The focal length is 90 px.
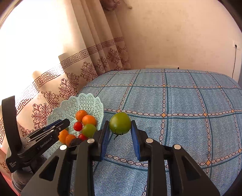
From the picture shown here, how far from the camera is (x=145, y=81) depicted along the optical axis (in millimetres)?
351

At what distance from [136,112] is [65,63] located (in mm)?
481

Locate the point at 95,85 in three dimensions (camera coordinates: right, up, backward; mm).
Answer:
(-118, 68, -428)

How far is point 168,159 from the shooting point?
58 mm

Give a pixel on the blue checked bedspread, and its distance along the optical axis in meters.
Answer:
(181, 128), 0.175 meters

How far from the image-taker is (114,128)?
0.354ft

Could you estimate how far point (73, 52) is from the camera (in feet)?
1.41

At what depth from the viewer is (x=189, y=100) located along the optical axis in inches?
8.64

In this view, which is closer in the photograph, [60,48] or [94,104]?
[94,104]

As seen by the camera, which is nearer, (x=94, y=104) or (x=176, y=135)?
(x=176, y=135)

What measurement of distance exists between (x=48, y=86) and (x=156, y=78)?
0.50 m

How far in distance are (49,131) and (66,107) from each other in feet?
0.60

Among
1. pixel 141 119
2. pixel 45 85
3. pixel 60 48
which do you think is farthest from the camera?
pixel 60 48

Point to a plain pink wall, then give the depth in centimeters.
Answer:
(174, 37), 67.0 centimeters

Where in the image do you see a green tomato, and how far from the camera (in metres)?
(120, 123), 0.107 metres

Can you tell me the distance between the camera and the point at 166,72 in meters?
0.37

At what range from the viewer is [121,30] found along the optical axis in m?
0.81

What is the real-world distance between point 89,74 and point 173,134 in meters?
0.51

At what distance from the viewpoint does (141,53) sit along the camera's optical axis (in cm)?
93.4

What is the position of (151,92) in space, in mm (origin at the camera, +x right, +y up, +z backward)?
(101, 22, -292)
